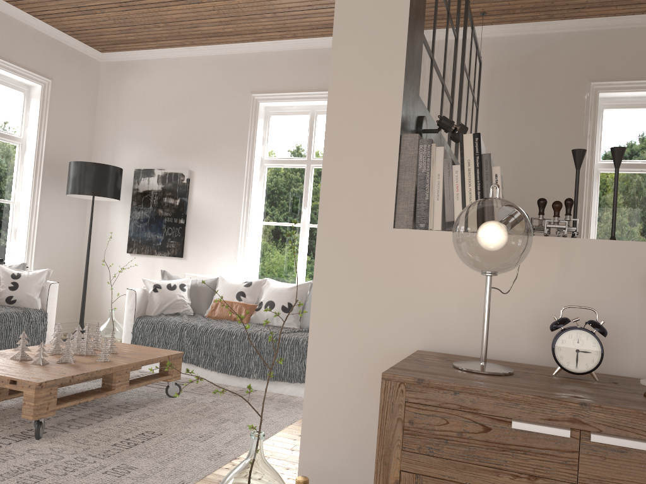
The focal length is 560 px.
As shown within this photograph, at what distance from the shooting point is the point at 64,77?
5801 millimetres

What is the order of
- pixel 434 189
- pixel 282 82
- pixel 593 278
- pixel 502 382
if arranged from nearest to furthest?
pixel 502 382 < pixel 593 278 < pixel 434 189 < pixel 282 82

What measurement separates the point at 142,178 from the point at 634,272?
534 cm

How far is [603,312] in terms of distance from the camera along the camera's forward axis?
4.55 feet

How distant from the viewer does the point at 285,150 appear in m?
5.65

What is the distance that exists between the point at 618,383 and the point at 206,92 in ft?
17.2

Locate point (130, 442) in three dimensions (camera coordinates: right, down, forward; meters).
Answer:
(-0.96, 1.00, 2.78)

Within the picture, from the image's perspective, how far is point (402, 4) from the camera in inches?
63.6

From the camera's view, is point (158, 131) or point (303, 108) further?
point (158, 131)

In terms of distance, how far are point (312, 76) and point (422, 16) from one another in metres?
3.71

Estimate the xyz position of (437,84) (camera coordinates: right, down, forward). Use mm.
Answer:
(556, -768, 2718)

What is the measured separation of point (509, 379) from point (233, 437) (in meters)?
2.14

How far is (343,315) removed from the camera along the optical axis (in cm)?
162

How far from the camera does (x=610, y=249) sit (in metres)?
1.39

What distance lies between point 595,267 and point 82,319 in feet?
16.9

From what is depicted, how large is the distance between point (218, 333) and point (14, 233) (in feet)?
9.04

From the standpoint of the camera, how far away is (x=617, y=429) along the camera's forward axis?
99 centimetres

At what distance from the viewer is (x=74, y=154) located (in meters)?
5.99

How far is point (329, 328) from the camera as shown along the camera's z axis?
64.2 inches

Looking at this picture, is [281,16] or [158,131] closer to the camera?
[281,16]

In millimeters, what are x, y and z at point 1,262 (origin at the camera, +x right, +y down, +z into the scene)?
(-2974, 190, 5176)

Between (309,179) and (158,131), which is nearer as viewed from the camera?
(309,179)

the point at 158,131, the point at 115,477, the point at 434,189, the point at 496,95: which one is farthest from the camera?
the point at 158,131
